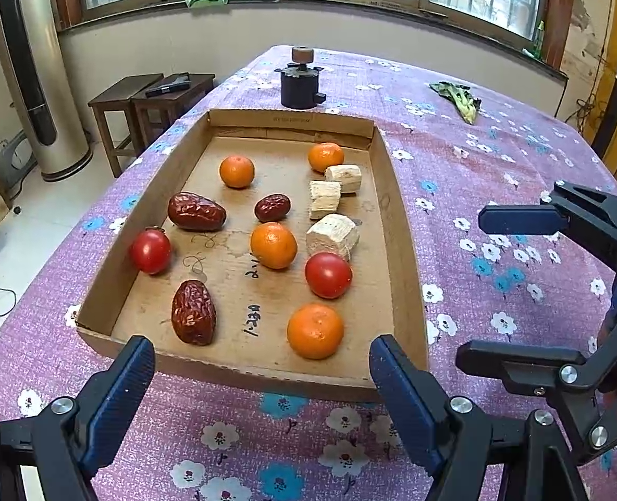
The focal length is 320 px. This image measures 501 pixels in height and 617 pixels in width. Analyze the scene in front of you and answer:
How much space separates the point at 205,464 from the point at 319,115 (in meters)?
0.352

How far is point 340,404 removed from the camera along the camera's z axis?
6.91 inches

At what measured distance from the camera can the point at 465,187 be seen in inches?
13.72

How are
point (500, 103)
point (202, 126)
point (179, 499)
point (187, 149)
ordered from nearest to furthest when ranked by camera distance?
1. point (179, 499)
2. point (187, 149)
3. point (202, 126)
4. point (500, 103)

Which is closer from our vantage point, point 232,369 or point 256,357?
point 232,369

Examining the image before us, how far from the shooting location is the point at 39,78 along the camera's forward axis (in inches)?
41.22

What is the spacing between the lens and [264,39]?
1233 millimetres

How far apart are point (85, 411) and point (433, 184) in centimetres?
36.9

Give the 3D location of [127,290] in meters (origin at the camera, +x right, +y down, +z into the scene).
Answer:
(-0.130, 0.030, 0.205)

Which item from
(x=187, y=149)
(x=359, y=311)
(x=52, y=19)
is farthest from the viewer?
(x=52, y=19)

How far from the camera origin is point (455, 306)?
0.236 metres

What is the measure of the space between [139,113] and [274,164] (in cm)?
125.9

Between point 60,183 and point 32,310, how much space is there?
184.7cm

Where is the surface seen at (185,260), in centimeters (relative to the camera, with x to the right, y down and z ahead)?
(-9.4, 0.7, 23.3)

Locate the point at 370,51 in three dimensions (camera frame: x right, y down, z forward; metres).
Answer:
(0.306, -0.872, 1.212)

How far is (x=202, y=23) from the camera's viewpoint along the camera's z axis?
1.188m

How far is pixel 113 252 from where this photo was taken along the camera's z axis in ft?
0.624

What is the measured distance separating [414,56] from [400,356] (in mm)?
1477

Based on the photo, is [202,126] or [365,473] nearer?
[365,473]

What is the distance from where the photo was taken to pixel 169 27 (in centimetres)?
120.0

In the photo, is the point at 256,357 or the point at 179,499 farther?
the point at 256,357

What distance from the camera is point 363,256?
10.19 inches

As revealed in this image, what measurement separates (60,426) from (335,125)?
371 mm
